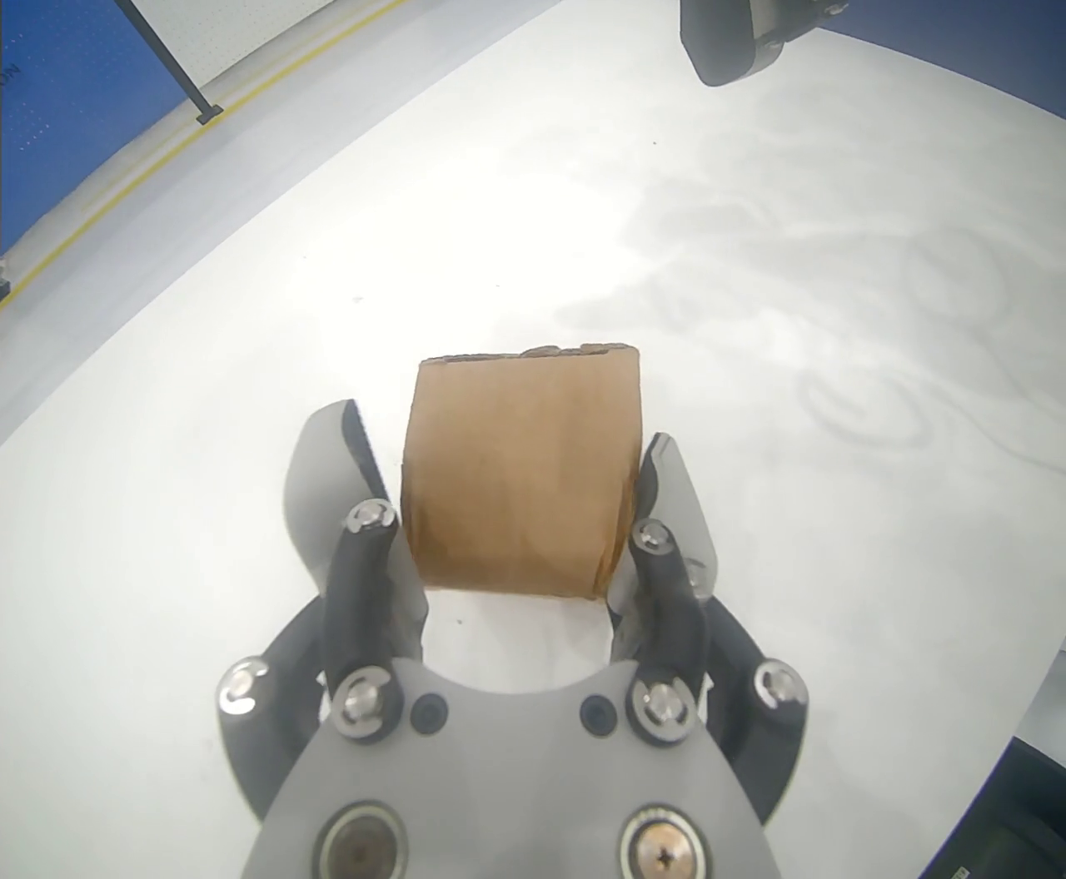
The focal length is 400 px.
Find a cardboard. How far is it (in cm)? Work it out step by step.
Position in the image: (520, 449)
Opposite edges: (404, 456), (636, 474)
Span in pixels = √((636 - 404)² + (474 - 456)²) = 233 px
Actual span ≈ 6.8 cm
Distance from the camera = focal length · actual span / span in pixels = 400 · 6.8 / 233 = 11.7 cm
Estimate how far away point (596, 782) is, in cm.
5.2
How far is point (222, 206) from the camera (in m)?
1.703
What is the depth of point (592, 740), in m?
0.056
